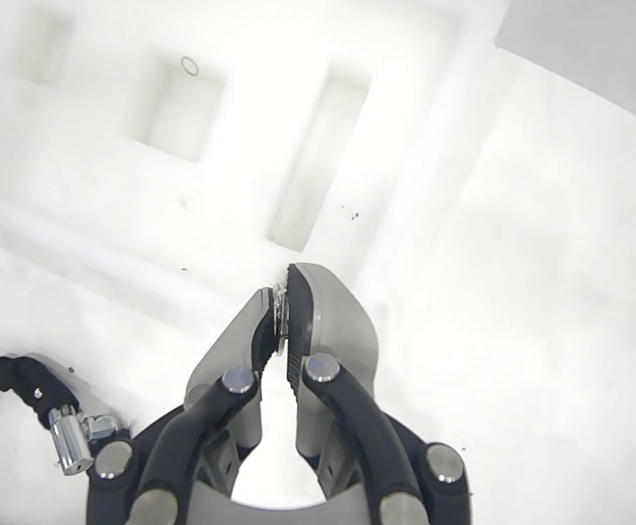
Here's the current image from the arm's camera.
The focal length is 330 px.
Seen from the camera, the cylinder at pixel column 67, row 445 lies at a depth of 7.4 in.
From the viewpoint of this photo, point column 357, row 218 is 6.9 in away.
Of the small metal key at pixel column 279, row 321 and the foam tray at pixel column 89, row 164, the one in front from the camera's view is the small metal key.
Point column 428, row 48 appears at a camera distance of 6.5 in.
